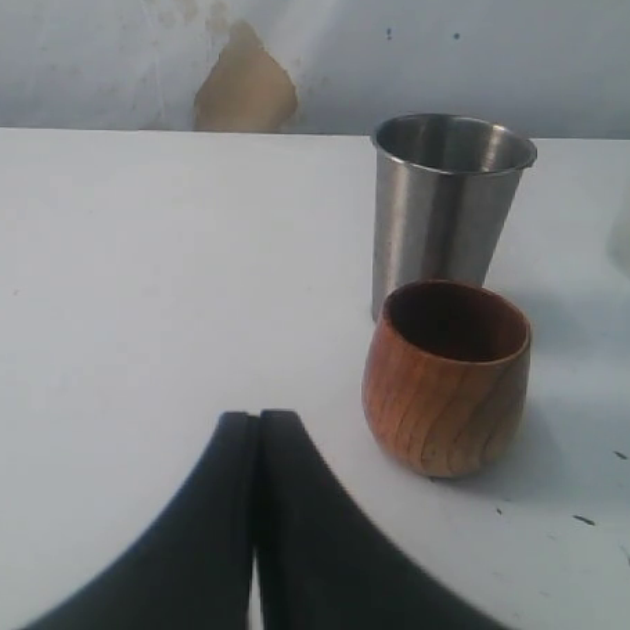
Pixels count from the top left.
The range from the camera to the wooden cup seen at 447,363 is 291 millimeters.
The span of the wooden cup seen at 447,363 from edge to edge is 71 millimeters.
